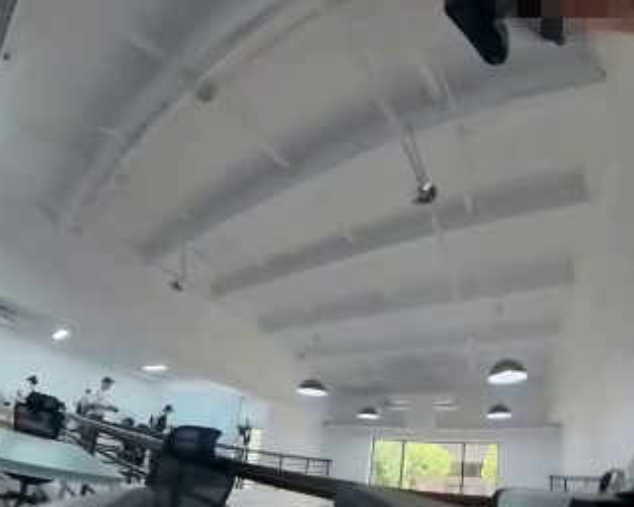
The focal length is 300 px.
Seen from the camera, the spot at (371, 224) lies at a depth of 390 centimetres.
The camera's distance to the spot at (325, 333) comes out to 588 centimetres.
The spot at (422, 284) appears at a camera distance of 465 centimetres.
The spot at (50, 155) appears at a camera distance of 246 centimetres.
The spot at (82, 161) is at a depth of 262 centimetres.
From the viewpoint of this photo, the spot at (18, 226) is 275 centimetres away.
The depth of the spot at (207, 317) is 501 centimetres.
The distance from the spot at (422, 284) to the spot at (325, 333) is 220 centimetres.
